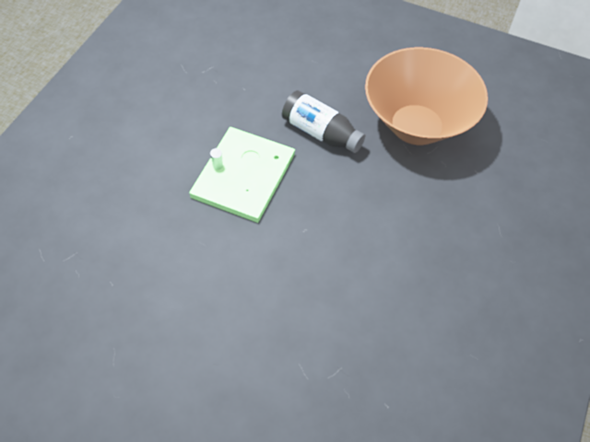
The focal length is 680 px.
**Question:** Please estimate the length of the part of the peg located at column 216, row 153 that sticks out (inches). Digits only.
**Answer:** 1.1

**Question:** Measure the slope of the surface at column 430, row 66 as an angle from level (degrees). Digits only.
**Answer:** 58

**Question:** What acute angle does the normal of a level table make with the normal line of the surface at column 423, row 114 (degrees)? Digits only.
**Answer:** 0

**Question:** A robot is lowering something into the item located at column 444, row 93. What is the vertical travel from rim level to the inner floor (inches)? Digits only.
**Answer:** 2.9

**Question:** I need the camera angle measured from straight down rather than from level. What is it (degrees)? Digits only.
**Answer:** 32

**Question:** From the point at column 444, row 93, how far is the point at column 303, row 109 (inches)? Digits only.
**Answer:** 8.7

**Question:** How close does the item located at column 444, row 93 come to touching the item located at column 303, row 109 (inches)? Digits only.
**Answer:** 1.2

